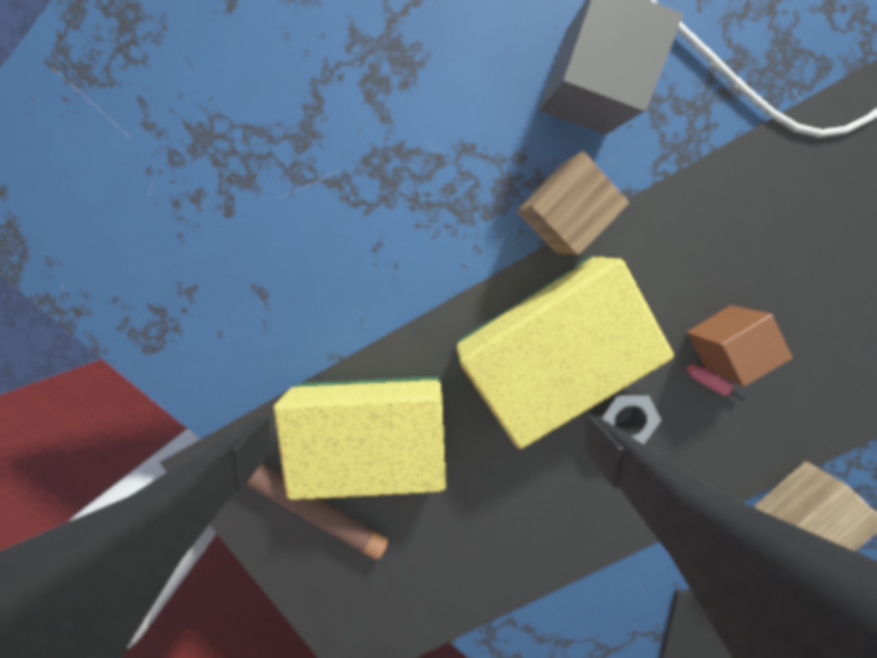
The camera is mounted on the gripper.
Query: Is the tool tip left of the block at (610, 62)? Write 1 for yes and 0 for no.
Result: 1
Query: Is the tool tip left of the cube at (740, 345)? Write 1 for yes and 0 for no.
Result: 1
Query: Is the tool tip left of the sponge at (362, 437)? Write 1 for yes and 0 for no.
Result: 0
